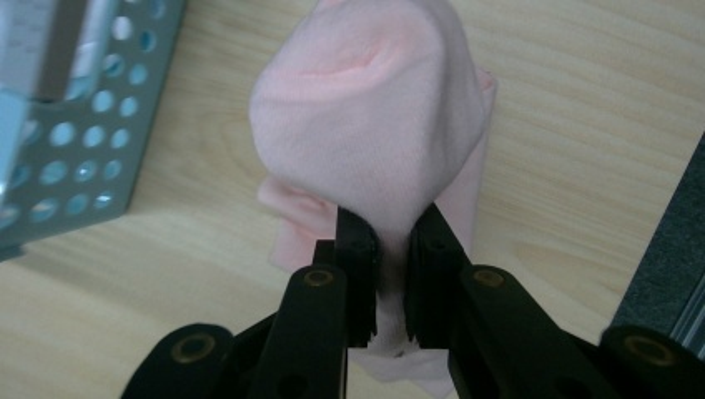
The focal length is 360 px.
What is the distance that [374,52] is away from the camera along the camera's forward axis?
9.2 centimetres

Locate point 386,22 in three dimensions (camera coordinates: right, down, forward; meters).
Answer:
(0.009, -0.044, 0.090)

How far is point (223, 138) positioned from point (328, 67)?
10.5 cm

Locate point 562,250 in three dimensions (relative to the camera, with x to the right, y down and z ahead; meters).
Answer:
(0.102, 0.025, 0.174)

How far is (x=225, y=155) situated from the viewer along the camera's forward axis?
0.18 metres

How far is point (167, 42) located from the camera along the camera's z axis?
0.17m

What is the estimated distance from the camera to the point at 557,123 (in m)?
0.17

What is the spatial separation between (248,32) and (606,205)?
0.625ft

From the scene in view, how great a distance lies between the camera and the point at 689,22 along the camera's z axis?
160mm

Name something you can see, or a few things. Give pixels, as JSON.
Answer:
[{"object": "pink sock", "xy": [374, 125]}]

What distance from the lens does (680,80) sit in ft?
0.53

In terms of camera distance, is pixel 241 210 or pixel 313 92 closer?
pixel 313 92

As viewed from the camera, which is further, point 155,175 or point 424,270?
point 155,175

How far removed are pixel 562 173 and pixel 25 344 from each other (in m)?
0.30

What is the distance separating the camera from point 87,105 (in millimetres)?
137

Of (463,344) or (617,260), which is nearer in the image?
(463,344)

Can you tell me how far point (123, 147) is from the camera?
0.17m

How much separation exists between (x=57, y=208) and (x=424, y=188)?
0.14 meters
